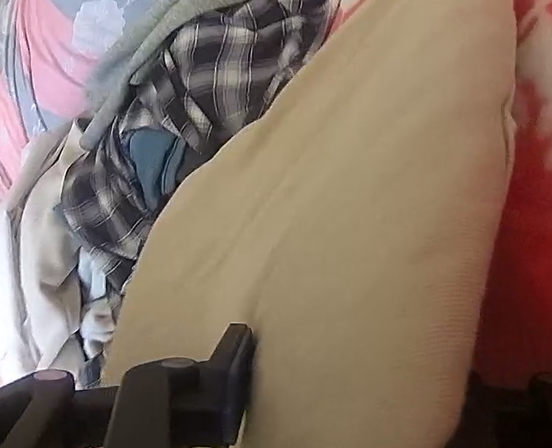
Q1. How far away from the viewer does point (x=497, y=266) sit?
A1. Relative to the camera, point (x=497, y=266) sits at a depth of 13.6 cm.

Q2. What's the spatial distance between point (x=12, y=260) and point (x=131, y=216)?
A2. Point (x=12, y=260) and point (x=131, y=216) are 24.4 cm apart.

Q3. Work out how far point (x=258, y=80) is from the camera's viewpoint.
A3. The distance between the lens and point (x=258, y=80) is 51.4 cm.

